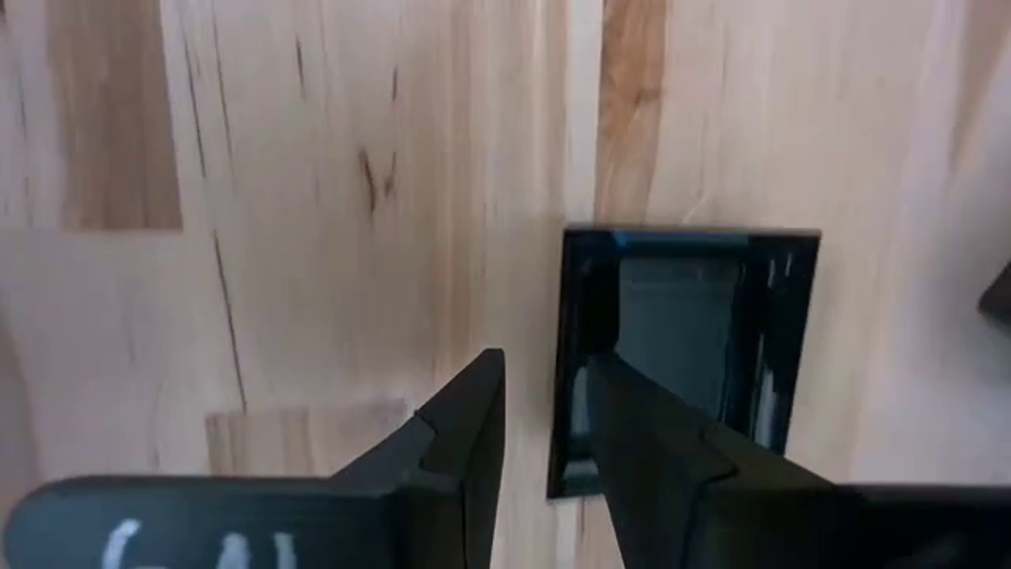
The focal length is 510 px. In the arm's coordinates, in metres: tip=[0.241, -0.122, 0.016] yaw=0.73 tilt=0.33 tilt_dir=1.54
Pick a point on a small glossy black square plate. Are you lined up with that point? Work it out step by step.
Small glossy black square plate: at (686, 297)
Where the gripper would land: (535, 360)
Offset right in the image: about 0.034 m
Offset up in the image: about 0.015 m
Image right, in the arm's axes = (cos(yaw), sin(yaw)) = (cos(0.73), sin(0.73)) = (0.745, 0.667)
Image up, in the arm's axes = (-sin(yaw), cos(yaw)) = (-0.667, 0.745)
Move = offset right * image right + offset up * image up = 0.034 * (0.745, 0.667) + 0.015 * (-0.667, 0.745) = (0.015, 0.034) m
New position = tip + move = (0.241, -0.122) + (0.015, 0.034) = (0.256, -0.088) m
Length of the move = sqrt(0.015^2 + 0.034^2) = 0.037 m
Lined up (within 0.02 m)? 0.037 >= 0.02, so no
